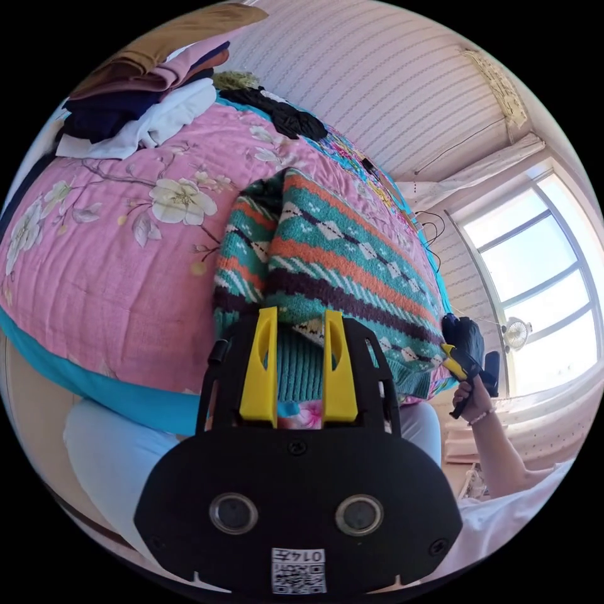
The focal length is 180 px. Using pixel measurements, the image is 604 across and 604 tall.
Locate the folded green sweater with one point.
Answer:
(340, 251)

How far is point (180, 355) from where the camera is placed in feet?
0.555

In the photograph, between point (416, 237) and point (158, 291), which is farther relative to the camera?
point (416, 237)

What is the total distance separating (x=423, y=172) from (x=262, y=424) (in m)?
2.820

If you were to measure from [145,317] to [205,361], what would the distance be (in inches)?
3.46

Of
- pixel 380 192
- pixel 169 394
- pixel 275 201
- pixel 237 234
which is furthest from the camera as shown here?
pixel 380 192

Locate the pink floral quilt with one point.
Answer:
(94, 251)

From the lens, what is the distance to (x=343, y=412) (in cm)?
6.3

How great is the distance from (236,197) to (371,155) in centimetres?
227.7

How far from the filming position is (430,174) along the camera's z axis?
5.101ft

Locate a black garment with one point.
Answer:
[283, 116]

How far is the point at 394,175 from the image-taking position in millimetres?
1717

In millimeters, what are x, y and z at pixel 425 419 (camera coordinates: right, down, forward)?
(382, 345, 414)

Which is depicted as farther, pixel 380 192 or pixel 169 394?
pixel 380 192

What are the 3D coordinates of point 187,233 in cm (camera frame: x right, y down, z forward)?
(-15.9, -10.3, 20.0)

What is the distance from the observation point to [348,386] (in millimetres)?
72

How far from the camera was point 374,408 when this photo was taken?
0.206ft

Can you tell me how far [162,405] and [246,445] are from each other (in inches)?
7.91

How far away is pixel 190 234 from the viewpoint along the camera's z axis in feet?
0.664

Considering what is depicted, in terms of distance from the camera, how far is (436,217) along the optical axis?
178.8cm
